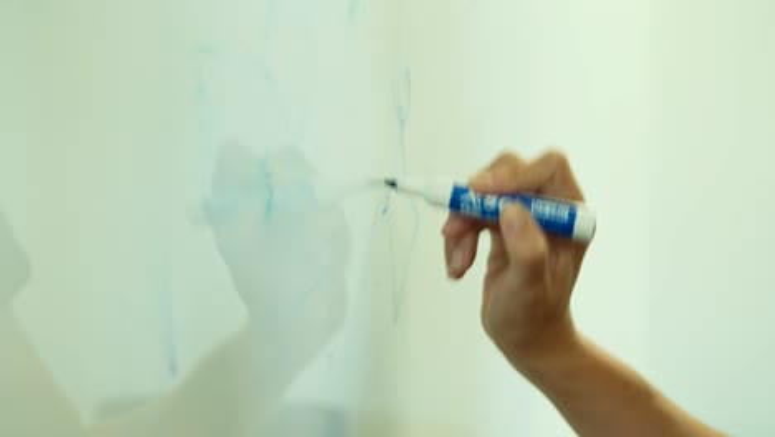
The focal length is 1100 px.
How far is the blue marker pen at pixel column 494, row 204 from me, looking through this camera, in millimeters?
589 mm or so.
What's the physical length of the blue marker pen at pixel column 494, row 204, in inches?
It comes to about 4.5 in.
